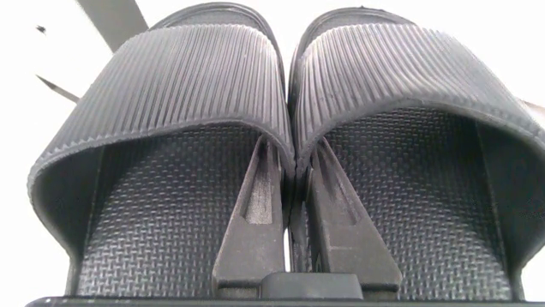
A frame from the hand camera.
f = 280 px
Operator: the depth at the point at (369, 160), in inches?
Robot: 4.9
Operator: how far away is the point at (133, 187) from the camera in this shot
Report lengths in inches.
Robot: 4.7
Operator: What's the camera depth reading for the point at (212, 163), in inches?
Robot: 4.9
